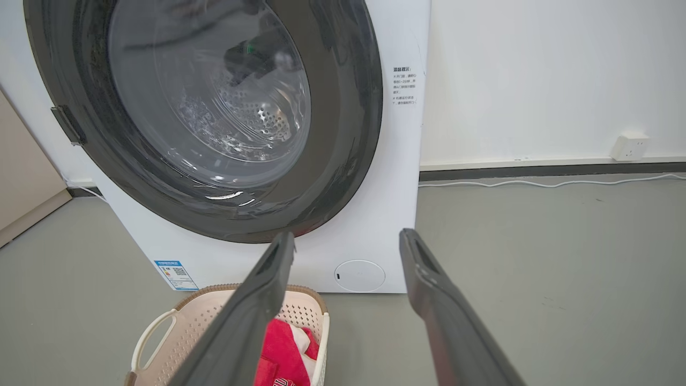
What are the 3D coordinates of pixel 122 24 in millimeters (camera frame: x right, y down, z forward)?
(-293, -223, 333)

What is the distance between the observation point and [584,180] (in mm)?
830

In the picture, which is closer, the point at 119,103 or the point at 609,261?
the point at 119,103

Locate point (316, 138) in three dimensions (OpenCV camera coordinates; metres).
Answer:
(-0.035, -0.072, 0.348)

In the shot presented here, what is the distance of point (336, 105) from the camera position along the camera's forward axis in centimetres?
31.6

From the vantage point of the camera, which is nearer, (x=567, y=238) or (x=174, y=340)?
(x=174, y=340)

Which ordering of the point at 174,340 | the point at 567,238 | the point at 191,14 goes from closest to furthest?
the point at 191,14, the point at 174,340, the point at 567,238

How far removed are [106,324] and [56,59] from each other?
63.9 centimetres

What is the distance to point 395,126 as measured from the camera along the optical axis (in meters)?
0.369

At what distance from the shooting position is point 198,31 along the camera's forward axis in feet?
1.135

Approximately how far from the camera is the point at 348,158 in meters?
0.352

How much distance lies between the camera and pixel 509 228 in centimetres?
71.9

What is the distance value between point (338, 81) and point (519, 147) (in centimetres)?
82.9

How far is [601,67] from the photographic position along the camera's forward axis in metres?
0.701

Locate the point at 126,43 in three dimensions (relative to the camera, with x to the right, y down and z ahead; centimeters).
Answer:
(-30.0, -20.8, 35.1)

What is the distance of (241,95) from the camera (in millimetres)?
395

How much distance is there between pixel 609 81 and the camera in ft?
2.364

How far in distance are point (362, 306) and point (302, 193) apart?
13.09 inches

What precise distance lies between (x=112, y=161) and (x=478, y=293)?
2.481 ft

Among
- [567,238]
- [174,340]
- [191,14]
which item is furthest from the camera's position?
[567,238]

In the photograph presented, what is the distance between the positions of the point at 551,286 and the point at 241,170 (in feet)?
2.263

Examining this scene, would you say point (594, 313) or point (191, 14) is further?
point (594, 313)

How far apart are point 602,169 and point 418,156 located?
872mm
